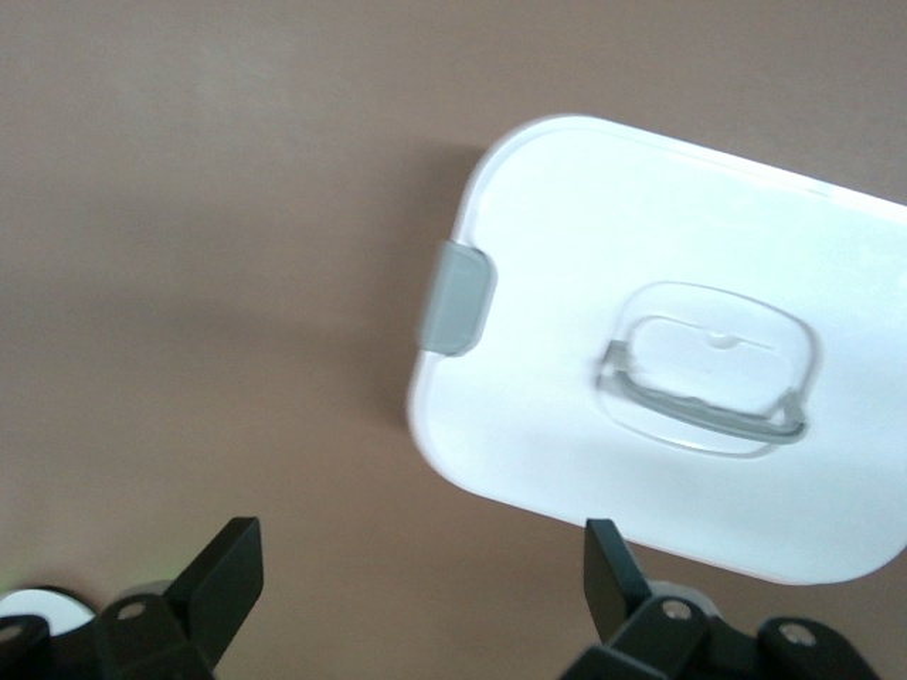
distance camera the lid Approximately 33.3 cm.
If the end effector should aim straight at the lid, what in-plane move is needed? 13.7 cm right; 6.3 cm up.
